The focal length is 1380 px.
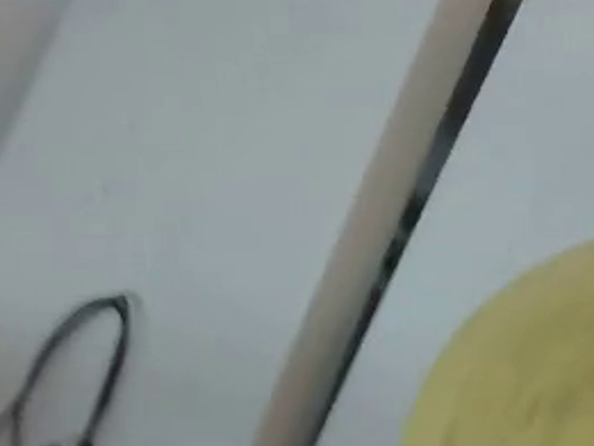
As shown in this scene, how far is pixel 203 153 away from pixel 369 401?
0.320 meters

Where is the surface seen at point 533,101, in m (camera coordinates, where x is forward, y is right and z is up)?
(0.662, 0.113, 0.058)

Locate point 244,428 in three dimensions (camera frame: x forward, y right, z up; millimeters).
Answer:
(736, -28, -111)

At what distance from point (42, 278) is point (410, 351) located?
47.3 cm

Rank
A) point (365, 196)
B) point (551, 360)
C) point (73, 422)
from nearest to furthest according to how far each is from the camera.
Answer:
1. point (551, 360)
2. point (365, 196)
3. point (73, 422)

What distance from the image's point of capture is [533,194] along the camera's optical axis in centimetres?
62.9

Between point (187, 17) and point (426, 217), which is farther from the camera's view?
point (187, 17)

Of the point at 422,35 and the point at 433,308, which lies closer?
the point at 433,308

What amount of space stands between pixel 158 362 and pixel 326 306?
0.487 feet

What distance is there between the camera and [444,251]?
664 mm

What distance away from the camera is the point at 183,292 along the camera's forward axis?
86.3 centimetres

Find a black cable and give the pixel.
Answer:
[55, 403]

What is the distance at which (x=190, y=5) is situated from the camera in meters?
1.061

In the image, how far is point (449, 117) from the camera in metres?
0.799

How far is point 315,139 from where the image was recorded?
0.818m

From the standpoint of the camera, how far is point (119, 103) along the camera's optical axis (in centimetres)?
108.6

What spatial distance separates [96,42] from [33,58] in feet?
0.925

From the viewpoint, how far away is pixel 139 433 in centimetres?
82.6
